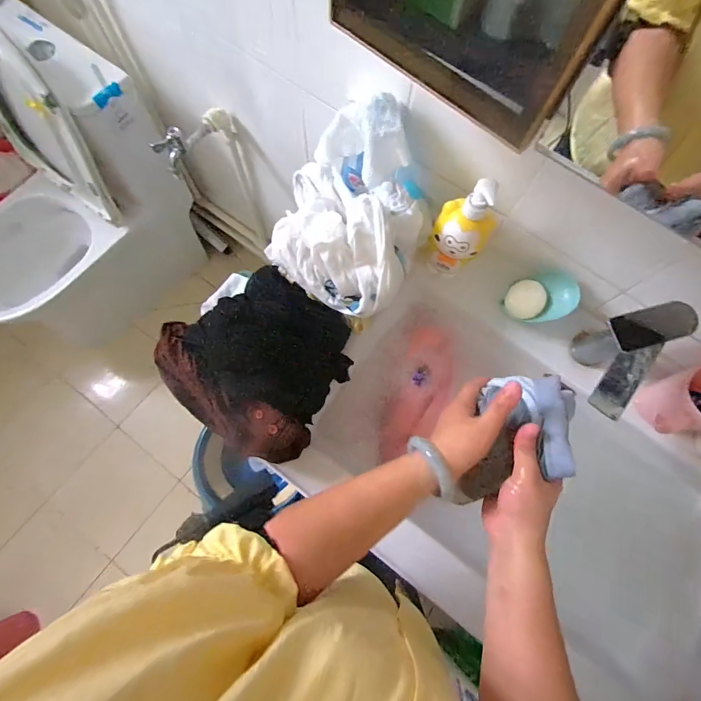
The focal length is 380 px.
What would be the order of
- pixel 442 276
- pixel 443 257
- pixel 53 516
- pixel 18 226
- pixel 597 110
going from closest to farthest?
1. pixel 443 257
2. pixel 442 276
3. pixel 597 110
4. pixel 18 226
5. pixel 53 516

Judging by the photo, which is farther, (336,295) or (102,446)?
(102,446)

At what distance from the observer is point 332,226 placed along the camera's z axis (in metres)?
0.494

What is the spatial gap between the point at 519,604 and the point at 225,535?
0.879ft

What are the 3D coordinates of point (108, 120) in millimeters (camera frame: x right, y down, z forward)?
(-538, -510, 835)

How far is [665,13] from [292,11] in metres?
0.513

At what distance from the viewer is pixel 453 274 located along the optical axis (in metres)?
0.636

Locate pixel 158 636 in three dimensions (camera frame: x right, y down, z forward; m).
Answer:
(-0.110, 0.163, 0.215)

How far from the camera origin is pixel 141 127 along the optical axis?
3.001 ft

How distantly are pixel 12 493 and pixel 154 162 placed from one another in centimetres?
107.5

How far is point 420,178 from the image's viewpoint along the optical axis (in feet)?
2.037

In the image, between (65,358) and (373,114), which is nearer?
(373,114)

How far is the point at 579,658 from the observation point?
0.555 m

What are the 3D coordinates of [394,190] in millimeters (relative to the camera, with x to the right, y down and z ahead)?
(62, -225, 529)

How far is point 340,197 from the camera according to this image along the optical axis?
1.709 ft

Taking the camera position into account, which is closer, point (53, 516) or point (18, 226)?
point (18, 226)

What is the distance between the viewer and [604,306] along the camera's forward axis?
58.3 cm

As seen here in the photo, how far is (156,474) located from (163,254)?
83.6 centimetres

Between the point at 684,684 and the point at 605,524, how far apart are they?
19.1 cm

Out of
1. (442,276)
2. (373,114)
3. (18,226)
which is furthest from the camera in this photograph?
(18,226)

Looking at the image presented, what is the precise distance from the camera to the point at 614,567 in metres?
0.567

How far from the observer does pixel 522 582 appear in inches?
13.60

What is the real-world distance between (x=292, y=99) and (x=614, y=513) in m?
0.871
